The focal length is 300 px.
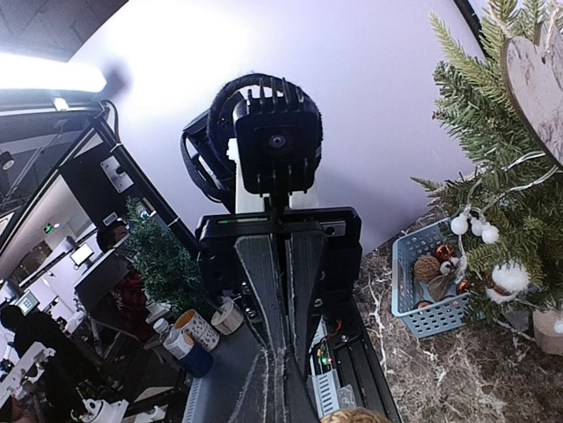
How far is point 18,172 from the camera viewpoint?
320.2 cm

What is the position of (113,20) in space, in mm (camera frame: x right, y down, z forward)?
(-418, -499, 602)

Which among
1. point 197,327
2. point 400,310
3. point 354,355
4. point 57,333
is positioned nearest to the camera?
point 400,310

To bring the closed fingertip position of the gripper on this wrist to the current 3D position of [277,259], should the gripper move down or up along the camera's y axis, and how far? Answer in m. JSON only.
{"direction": "up", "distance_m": 0.028}

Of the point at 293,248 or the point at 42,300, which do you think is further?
the point at 42,300

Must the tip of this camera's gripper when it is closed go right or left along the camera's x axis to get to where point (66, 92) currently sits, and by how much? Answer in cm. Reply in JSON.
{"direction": "left", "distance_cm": 42.6}

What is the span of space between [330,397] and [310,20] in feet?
2.635

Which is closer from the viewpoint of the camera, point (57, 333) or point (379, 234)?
point (379, 234)

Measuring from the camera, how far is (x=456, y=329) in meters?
0.406

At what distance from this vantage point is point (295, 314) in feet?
0.429

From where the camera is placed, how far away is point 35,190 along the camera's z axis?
11.430 feet

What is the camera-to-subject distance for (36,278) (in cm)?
283.6

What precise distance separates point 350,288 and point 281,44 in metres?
0.640

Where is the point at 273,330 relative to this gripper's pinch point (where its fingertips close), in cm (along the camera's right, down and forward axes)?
(-0.1, 0.0, 3.3)

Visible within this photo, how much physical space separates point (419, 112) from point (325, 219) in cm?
67.8

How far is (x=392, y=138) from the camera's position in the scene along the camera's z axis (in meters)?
0.721

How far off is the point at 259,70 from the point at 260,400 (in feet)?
2.333

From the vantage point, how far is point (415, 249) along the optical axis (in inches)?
22.90

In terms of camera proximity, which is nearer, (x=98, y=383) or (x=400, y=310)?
(x=400, y=310)

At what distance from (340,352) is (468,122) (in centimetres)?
47.1

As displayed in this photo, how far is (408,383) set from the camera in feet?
1.260

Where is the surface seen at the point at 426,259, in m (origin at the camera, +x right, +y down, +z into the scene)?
(0.291, 0.090, 0.520)

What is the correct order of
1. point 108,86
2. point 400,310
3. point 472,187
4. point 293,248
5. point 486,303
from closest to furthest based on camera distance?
point 293,248 → point 472,187 → point 486,303 → point 400,310 → point 108,86

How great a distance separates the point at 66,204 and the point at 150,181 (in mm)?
4472

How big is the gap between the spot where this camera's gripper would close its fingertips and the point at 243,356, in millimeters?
691

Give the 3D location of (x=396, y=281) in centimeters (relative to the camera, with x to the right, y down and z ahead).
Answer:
(21.2, 12.0, 48.3)

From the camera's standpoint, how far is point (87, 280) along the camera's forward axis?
0.754m
